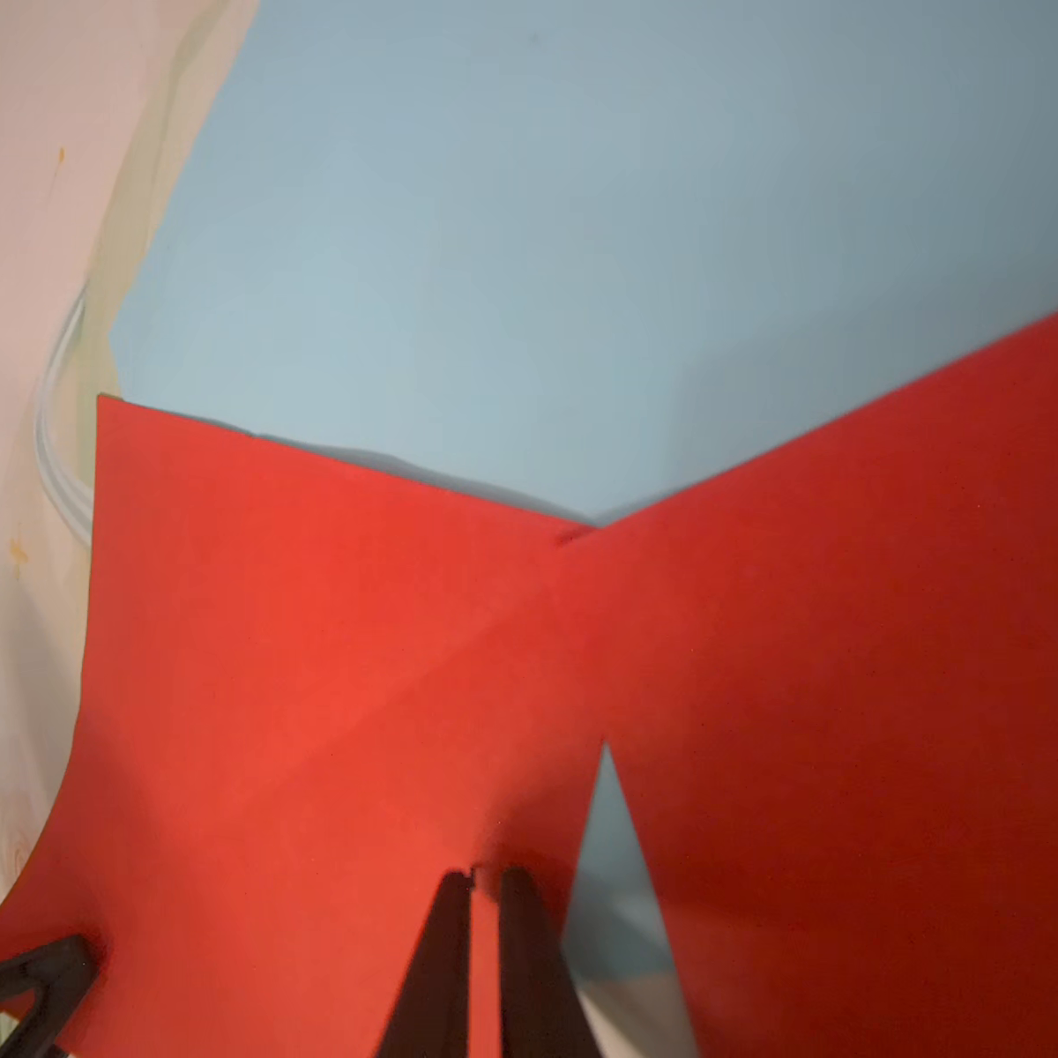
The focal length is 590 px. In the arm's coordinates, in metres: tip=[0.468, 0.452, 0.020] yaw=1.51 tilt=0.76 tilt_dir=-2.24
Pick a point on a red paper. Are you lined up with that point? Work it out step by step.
Red paper: pixel (954, 670)
Where the gripper would land if lowered straight down: (488, 889)
Error right in the image ≈ 0.058 m
Error up in the image ≈ 0.042 m
Image right, in the arm's axes = (cos(yaw), sin(yaw)) = (cos(1.51), sin(1.51)) = (0.061, 0.998)
Image up, in the arm's axes = (-sin(yaw), cos(yaw)) = (-0.998, 0.061)
Move = error right × image right + error up × image up = 0.058 × (0.061, 0.998) + 0.042 × (-0.998, 0.061) = (-0.038, 0.060) m
Target = tip + move = (0.468, 0.452) + (-0.038, 0.060) = (0.430, 0.512) m
Length of the move = √((-0.038)² + 0.060²) = 0.071 m
Lined up (within 0.02 m)? 0.071 ≥ 0.02, so no
